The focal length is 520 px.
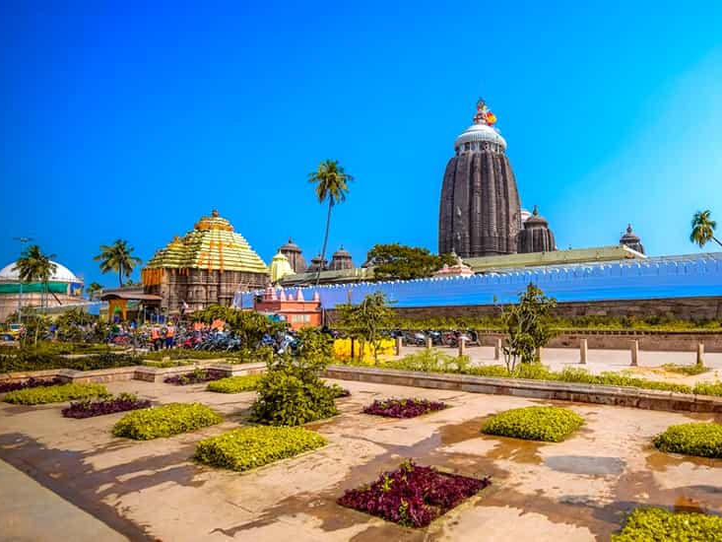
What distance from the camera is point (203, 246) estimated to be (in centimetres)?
6094

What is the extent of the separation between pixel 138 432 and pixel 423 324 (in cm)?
2828

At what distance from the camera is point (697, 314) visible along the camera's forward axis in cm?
2586

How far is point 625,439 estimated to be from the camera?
7100mm

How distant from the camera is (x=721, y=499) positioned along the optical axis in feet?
15.8

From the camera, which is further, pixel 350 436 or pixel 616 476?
pixel 350 436

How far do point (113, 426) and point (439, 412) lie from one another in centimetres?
551

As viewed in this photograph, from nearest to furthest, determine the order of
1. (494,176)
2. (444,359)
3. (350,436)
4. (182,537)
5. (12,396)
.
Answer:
(182,537), (350,436), (12,396), (444,359), (494,176)

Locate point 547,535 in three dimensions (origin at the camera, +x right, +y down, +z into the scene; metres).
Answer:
(1.50, 2.14, 4.18)

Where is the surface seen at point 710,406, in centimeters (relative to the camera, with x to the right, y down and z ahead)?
(579, 224, 858)

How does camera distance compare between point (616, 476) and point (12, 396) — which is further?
point (12, 396)

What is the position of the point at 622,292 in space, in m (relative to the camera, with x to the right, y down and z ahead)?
(14.97, 1.22, 29.68)

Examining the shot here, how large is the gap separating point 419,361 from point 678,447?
816 cm

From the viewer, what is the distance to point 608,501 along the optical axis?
487 cm

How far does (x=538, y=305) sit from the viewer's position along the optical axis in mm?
13405

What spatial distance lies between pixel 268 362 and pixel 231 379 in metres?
4.46

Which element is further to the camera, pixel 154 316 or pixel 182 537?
pixel 154 316

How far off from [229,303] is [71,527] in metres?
56.9

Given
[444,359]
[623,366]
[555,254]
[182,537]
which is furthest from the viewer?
[555,254]

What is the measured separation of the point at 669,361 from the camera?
1832 centimetres

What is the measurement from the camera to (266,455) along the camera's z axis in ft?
20.5

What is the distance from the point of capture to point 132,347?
27.9 m

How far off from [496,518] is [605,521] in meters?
0.90
